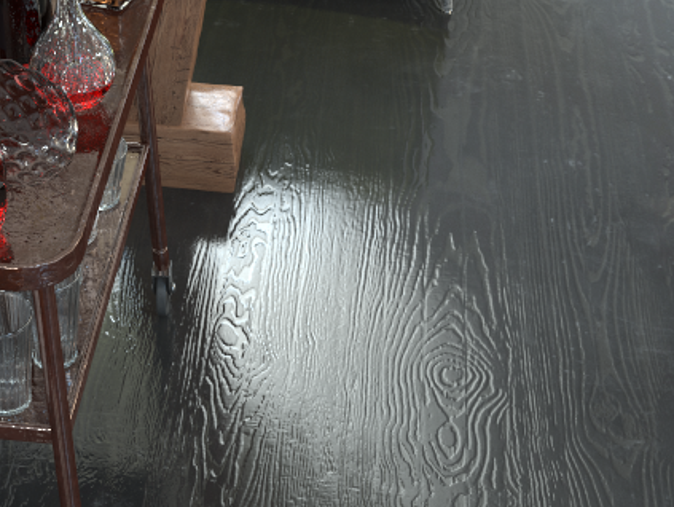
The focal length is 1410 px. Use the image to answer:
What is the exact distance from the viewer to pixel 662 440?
243 centimetres

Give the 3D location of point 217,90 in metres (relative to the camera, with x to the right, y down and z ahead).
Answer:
(-0.25, -0.34, 2.90)

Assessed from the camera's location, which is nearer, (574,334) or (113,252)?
(113,252)

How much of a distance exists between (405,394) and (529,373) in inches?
9.0

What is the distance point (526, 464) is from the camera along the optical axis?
2.37 metres

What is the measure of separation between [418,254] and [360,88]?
1.93 feet

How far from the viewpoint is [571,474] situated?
2.36m

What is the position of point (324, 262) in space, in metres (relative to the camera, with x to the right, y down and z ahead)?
(-0.03, 0.02, 2.73)

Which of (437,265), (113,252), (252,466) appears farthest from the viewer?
(437,265)

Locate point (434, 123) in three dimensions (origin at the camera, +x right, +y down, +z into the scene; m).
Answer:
(0.21, -0.29, 3.11)

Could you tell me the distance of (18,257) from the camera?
1.61 meters

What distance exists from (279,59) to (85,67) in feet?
5.06

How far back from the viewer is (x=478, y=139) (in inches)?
121

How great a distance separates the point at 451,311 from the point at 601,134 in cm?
70

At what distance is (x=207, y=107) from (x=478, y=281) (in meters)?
0.65

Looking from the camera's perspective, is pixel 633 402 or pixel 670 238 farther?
pixel 670 238

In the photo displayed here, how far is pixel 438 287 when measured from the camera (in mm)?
2694

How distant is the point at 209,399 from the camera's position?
2436 mm

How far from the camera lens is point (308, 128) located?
3077mm

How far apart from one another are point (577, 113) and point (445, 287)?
691 mm

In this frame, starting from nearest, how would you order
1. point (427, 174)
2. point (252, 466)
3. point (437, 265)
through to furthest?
point (252, 466) < point (437, 265) < point (427, 174)

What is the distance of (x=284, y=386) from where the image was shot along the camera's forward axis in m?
2.47

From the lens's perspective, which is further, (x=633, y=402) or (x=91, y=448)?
(x=633, y=402)
